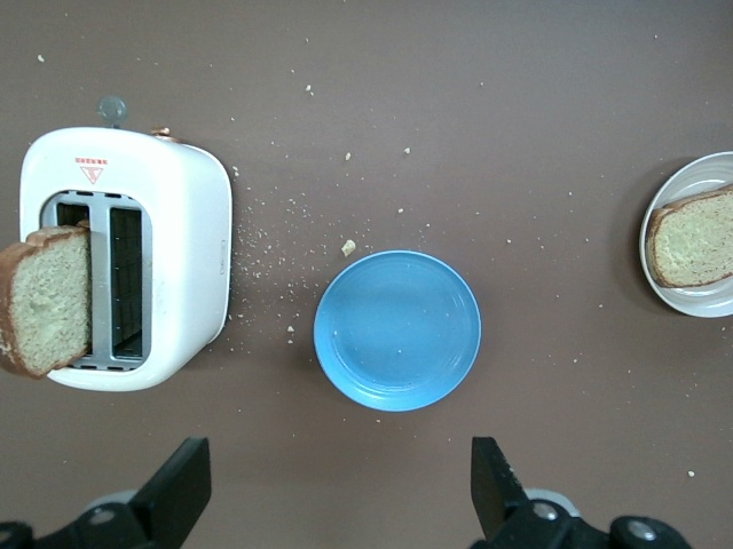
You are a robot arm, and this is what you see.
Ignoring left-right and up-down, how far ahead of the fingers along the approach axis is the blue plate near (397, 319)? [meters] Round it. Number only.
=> 0.38
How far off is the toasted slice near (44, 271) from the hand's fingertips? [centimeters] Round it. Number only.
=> 28
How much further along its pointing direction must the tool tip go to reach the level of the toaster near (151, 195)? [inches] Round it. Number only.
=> 8
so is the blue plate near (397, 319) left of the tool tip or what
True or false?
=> false
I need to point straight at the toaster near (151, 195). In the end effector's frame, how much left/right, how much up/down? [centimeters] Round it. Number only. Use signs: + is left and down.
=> [16, -11]
